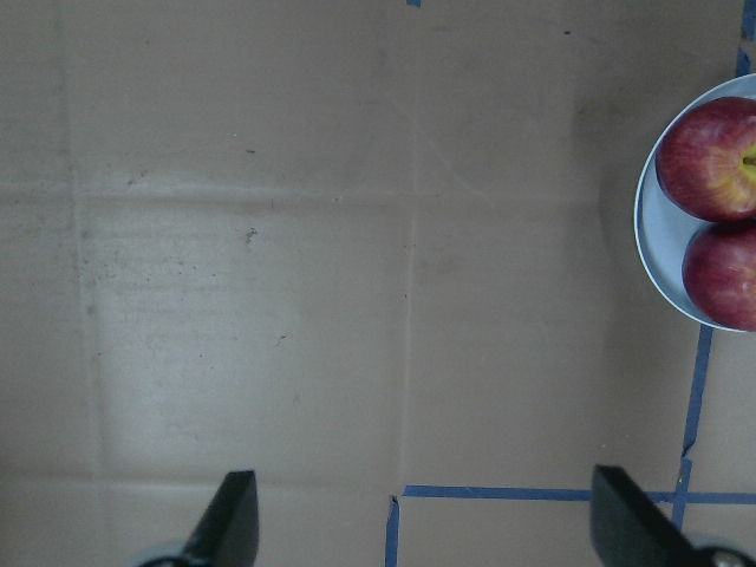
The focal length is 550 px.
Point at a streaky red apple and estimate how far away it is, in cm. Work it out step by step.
Location: (706, 152)
Endpoints: (705, 103), (705, 219)
Apparent size = 219 − 103 = 116 px
Real size ≈ 7.2 cm
Depth = focal length × real size ÷ apparent size = 550 × 7.2 ÷ 116 = 34.1 cm
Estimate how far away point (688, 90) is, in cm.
38.3
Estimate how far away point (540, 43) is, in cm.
37.8
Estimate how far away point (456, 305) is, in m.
0.414
